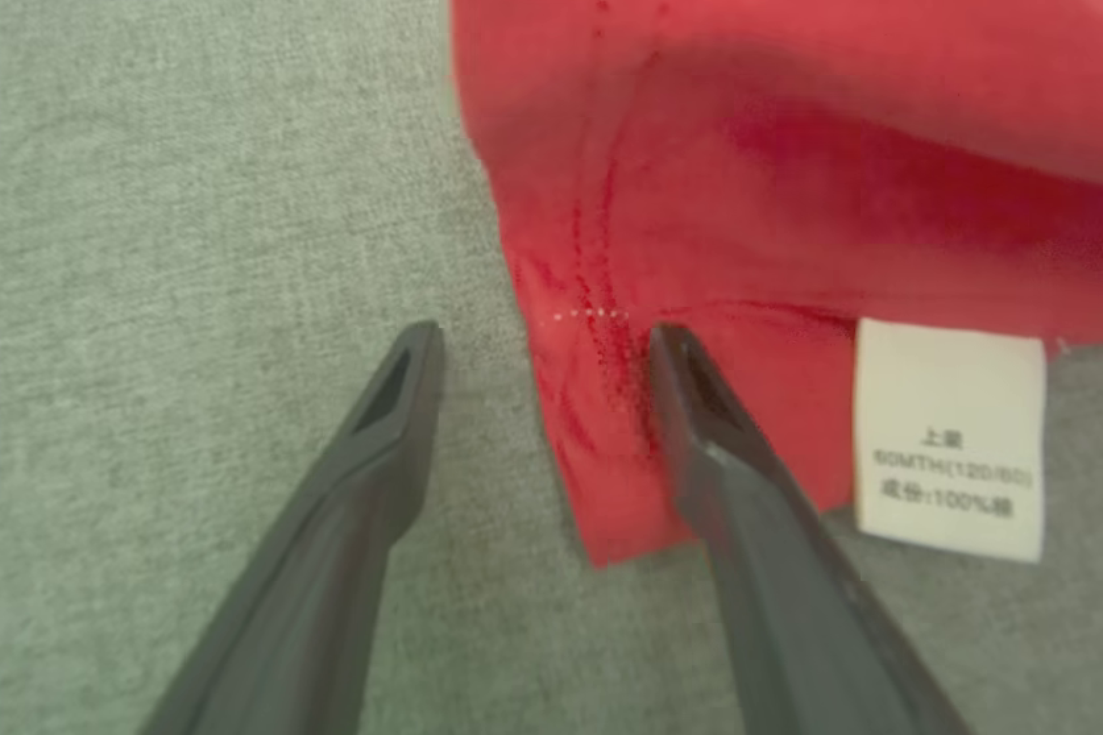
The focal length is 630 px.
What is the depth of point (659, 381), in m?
0.094
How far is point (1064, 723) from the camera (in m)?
0.088
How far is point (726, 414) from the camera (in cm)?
8.3
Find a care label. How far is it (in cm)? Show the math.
Location: (948, 426)
Endpoints: (946, 548), (953, 330)
Size in pixels = sqrt((953 - 946)^2 + (548 - 330)^2) = 218 px
Actual size: about 3.4 cm
Depth = focal length * actual size / size in pixels = 630 * 3.4 / 218 = 9.8 cm
